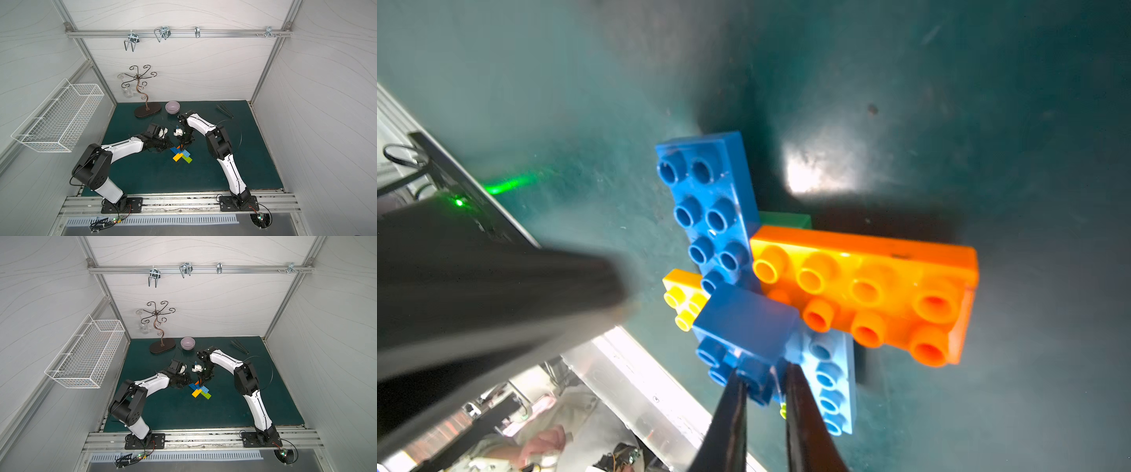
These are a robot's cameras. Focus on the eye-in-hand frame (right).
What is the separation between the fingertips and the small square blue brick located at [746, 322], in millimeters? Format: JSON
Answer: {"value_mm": 26}
